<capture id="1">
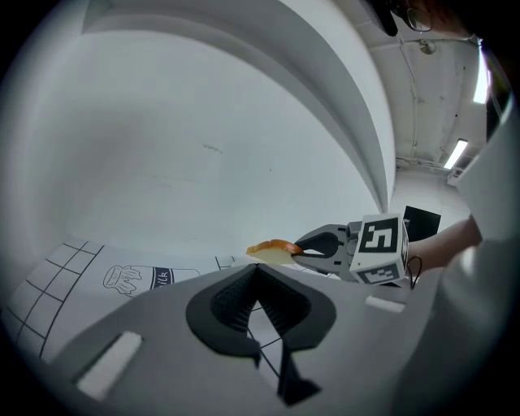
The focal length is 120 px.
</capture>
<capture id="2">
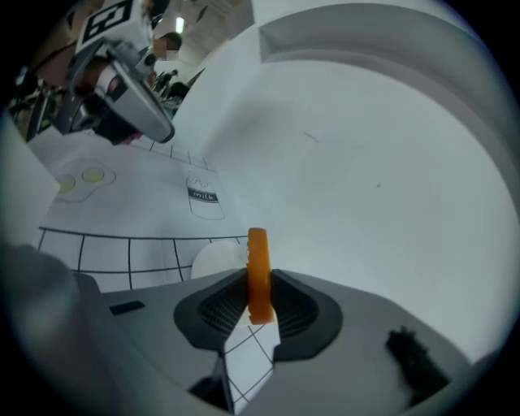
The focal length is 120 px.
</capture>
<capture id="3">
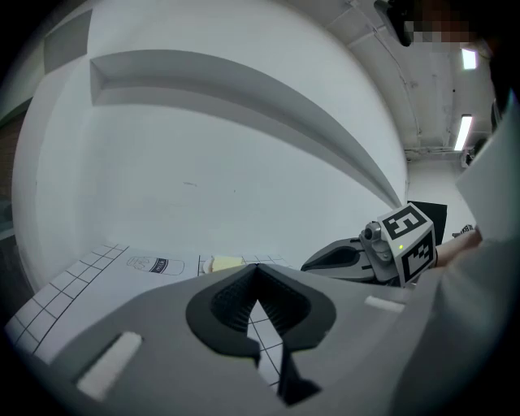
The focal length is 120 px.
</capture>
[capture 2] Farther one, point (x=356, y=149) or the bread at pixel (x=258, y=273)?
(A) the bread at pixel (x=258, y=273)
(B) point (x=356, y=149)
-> (B) point (x=356, y=149)
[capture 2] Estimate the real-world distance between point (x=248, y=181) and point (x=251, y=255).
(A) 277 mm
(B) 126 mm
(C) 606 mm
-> (A) 277 mm
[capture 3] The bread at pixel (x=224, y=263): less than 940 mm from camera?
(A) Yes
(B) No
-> (A) Yes
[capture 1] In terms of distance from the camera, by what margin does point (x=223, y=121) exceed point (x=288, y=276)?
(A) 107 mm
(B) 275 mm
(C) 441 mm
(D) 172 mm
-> (D) 172 mm
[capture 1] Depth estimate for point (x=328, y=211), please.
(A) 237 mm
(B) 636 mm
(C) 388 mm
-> (B) 636 mm
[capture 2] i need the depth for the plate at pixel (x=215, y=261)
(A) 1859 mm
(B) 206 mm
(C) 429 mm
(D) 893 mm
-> (B) 206 mm
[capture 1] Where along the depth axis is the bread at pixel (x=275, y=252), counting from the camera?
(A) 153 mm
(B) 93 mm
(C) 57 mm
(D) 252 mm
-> (D) 252 mm
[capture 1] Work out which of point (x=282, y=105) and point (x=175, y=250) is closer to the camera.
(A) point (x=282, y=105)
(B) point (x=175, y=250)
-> (B) point (x=175, y=250)
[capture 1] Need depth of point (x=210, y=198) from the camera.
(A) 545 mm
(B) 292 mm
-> (B) 292 mm
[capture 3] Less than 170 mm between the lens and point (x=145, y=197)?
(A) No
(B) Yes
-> (A) No
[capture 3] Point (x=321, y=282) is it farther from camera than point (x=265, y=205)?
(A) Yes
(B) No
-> (B) No
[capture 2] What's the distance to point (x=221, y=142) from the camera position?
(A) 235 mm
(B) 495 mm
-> (B) 495 mm
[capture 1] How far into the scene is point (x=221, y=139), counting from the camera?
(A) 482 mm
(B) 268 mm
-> (B) 268 mm
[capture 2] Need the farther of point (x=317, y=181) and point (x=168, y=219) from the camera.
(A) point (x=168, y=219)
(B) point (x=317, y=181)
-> (B) point (x=317, y=181)
